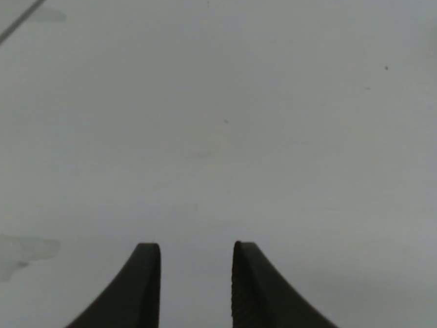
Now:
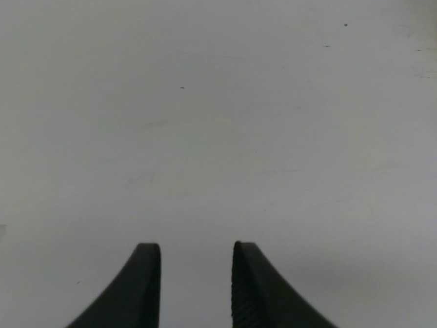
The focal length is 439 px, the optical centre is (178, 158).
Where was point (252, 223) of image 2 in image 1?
[287, 257]
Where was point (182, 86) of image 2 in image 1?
[224, 120]
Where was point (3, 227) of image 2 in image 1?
[57, 243]
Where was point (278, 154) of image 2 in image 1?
[314, 192]
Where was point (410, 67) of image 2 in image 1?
out of view
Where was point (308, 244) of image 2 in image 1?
[341, 282]
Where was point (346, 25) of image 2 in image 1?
[386, 67]
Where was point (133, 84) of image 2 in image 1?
[178, 115]
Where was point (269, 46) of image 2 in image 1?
[310, 85]
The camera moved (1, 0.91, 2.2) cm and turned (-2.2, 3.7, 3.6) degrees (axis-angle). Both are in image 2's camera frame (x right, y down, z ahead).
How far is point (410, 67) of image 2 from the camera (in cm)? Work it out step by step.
In image 1: out of view, so can't triangulate
Depth ≈ 37.8 cm
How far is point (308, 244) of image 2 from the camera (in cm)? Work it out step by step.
In image 1: (341, 282)
Lens distortion: small
With the camera's turn undone = (341, 282) rotated by (2.2, -3.7, -3.6) degrees = (315, 252)
Parallax in y = 252 - 244 = 8 px, too small to triangulate
Depth ≈ 25.7 cm
